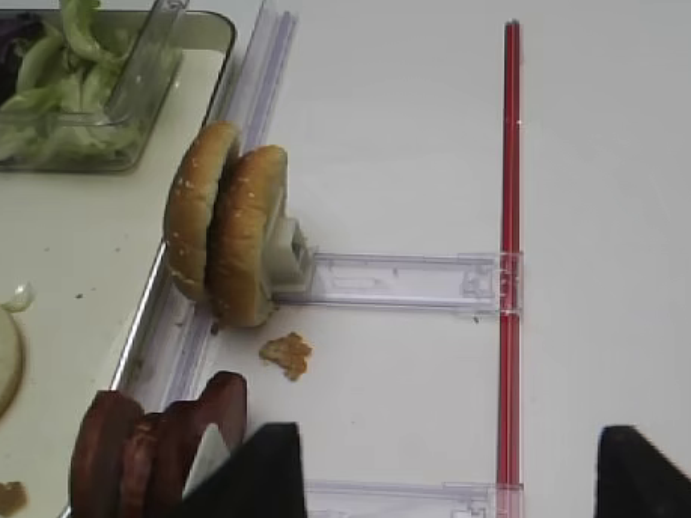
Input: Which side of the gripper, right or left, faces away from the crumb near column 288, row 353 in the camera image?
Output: right
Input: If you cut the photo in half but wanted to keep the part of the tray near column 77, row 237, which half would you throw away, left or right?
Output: right
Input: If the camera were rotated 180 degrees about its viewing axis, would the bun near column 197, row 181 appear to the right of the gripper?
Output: yes
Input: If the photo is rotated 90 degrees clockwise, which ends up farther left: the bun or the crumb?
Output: the crumb
